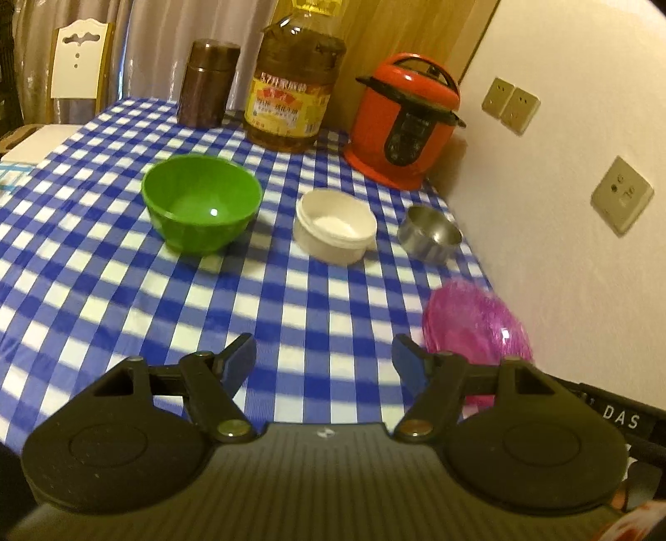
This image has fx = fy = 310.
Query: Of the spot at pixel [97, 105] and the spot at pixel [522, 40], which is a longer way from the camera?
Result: the spot at pixel [97, 105]
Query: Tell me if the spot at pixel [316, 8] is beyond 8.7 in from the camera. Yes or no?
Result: yes
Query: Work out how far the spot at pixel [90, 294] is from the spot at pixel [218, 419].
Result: 12.1 in
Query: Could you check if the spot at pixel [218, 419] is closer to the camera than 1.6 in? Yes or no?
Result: no
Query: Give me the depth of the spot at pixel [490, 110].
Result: 22.3 in
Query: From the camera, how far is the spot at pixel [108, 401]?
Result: 2.3 in
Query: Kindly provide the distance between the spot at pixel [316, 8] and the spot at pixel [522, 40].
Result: 17.9 in
